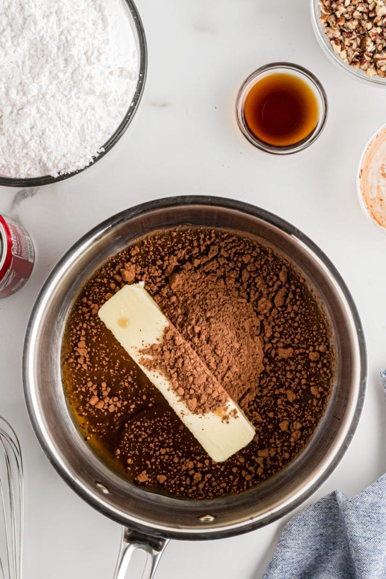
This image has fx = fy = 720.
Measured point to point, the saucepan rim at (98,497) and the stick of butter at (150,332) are ten centimetres apart.
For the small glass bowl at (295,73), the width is six centimetres.
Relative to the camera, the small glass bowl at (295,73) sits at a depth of forty-six centimetres.
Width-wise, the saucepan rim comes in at twenty-one centimetres.
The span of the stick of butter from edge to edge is three centimetres.
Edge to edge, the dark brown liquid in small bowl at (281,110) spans five centimetres.
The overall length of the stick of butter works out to twelve centimetres.
